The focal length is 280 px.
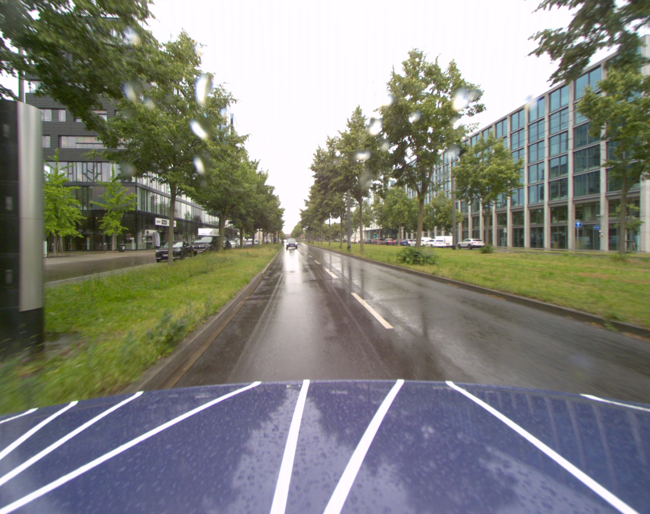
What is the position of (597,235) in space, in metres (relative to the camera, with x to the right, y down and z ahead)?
(39.21, -3.25, 43.09)

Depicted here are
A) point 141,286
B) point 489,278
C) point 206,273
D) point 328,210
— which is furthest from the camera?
point 328,210

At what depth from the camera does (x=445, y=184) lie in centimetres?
7506

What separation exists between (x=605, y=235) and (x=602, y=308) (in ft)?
142

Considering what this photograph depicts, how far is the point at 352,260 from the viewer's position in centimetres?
2187

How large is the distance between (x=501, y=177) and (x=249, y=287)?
22158 millimetres

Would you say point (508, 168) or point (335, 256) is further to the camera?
point (335, 256)

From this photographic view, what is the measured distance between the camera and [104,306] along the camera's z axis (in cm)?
577

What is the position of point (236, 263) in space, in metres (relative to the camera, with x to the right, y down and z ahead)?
(-5.20, 0.34, 15.65)

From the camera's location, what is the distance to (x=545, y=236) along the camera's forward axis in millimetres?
46598

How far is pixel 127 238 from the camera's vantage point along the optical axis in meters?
32.6

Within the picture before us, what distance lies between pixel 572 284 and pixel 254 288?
11.2 m

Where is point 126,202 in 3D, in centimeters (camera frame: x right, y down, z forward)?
(-2230, -599, 2919)

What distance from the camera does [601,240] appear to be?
38745 mm

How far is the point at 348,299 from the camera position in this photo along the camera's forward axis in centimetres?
845

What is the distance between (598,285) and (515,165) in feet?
54.0

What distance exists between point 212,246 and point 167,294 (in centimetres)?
1894

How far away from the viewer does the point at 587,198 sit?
40485mm

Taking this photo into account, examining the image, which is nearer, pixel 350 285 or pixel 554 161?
pixel 350 285

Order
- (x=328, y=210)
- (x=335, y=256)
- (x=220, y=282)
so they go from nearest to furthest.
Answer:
(x=220, y=282), (x=335, y=256), (x=328, y=210)

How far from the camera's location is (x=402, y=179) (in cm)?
1482

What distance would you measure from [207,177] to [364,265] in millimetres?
10929
